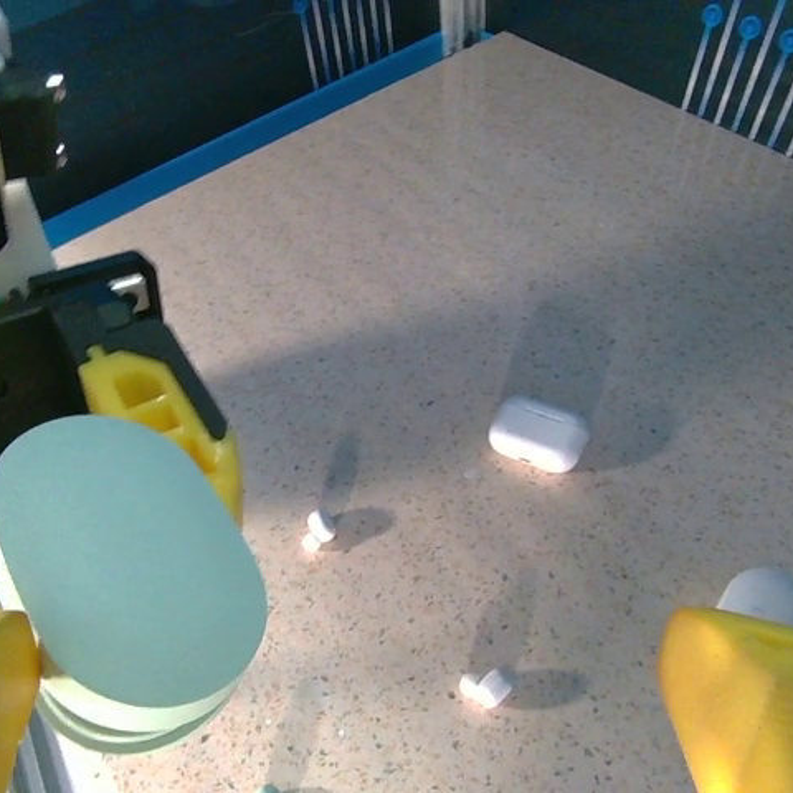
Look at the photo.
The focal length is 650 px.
**Question:** How far should the end effector advance along its axis to be level with the white charging case at pixel (536,433)? Give it in cm. Format: JSON
**Answer:** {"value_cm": 29.3}

**Question:** Please report the left/right offset of the white charging case at pixel (536,433) from the gripper. Give it in cm. Format: JSON Positive means left.
**Answer:** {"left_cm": -12.3}

